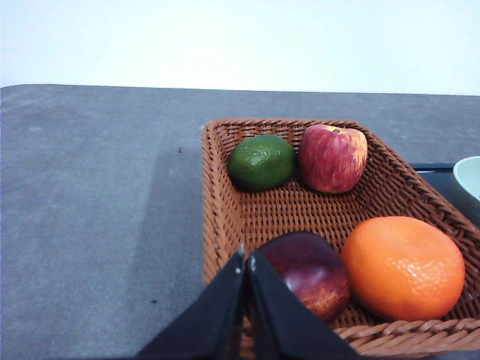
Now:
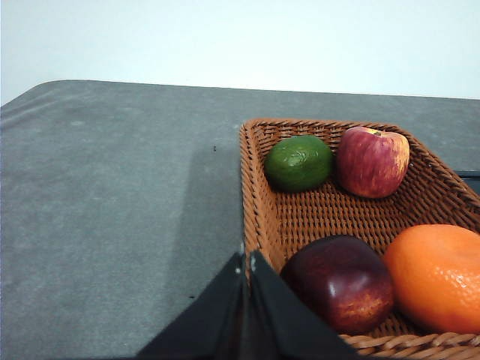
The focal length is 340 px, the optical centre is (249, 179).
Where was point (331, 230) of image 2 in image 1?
[295, 227]
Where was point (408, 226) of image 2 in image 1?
[368, 218]
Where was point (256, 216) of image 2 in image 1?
[215, 217]
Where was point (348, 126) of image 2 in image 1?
[310, 124]
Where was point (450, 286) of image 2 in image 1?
[402, 276]
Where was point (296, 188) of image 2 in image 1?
[260, 187]
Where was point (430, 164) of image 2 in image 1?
[388, 158]
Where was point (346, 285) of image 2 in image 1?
[302, 280]
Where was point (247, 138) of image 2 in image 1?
[208, 139]
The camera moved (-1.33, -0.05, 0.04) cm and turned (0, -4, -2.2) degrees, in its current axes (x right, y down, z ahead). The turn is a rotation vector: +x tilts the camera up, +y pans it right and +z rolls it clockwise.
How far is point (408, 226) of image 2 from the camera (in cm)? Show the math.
Same point in image 1: (368, 218)
Lens distortion: small
Corrected for the turn = (368, 218) rotated by (0, 4, 2.2) degrees = (394, 224)
Shift in x = 394 - 408 = -14 px
Pixels from centre = 394 - 249 = 145 px
Depth = (focal length · move right - pixels from centre · move ahead) / shift = (340 · (-1.33) - 145 · 0.04) / (-14) = (-452.2 - 5.8) / (-14) = -458 / (-14) = 32.7 cm
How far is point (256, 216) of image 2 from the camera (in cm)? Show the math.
Same point in image 1: (215, 217)
Lens distortion: small
Corrected for the turn = (215, 217) rotated by (0, 4, 2.2) degrees = (237, 216)
Shift in x = 237 - 256 = -19 px
Pixels from centre = 237 - 249 = -12 px
Depth = (focal length · move right - pixels from centre · move ahead) / shift = (340 · (-1.33) - (-12) · 0.04) / (-19) = (-452.2 - (-0.48)) / (-19) = -451.72 / (-19) = 23.8 cm
